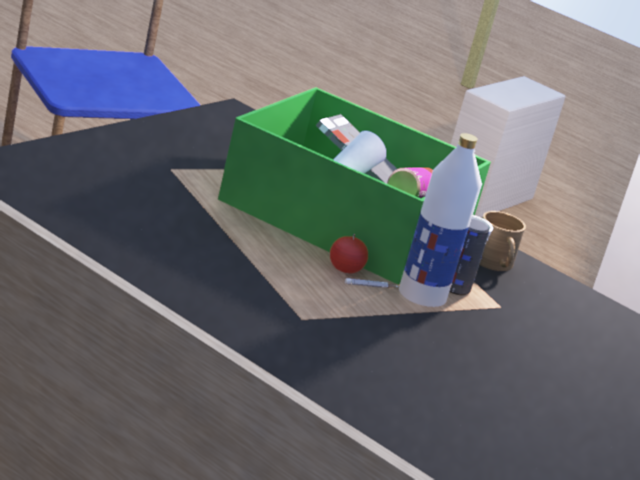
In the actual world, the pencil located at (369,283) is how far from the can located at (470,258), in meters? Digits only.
0.19
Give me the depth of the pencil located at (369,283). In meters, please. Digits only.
2.72
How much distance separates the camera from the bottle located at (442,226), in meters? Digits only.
2.64
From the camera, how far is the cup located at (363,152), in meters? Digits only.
2.81
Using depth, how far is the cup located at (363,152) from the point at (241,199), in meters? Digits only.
0.25
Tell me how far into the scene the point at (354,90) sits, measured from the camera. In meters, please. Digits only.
5.95
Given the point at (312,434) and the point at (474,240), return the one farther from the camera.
point at (474,240)
